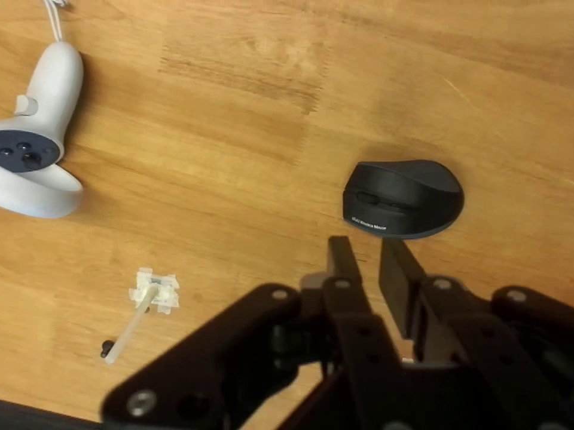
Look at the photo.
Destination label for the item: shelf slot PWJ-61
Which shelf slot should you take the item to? Slot PWJ-61
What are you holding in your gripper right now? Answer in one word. Nothing
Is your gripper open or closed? My gripper is slightly open, with a gap between the fingers.
For this photo, is the white controller seen at x=33, y=125 or the spot at pixel x=422, y=314 closer to the camera? The spot at pixel x=422, y=314.
What's the camera depth reading for the spot at pixel x=503, y=298 (centimeters)? About 12.1 centimeters.
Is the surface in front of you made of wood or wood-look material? Yes, it is.
